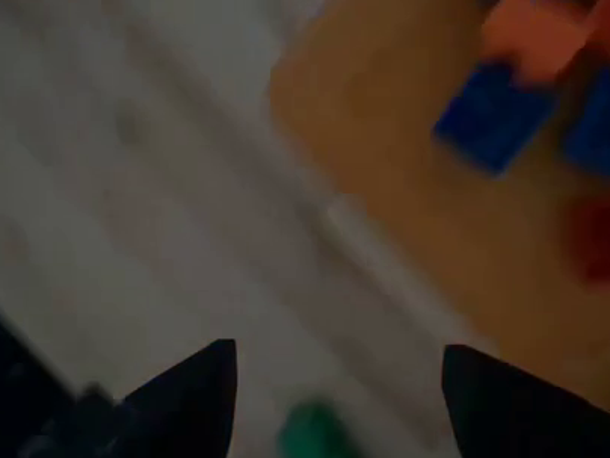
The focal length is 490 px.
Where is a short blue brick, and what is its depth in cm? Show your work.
Position in the image: (494, 118)
Edges: (462, 91), (529, 140)
Size in the image = sqrt((529 - 462)**2 + (140 - 91)**2) = 83 px
Physical size ~ 3.1 cm
Depth = focal length * physical size / size in the image = 490 * 3.1 / 83 = 18.3 cm
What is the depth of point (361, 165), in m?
0.225
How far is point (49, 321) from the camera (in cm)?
29.8
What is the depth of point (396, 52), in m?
0.208
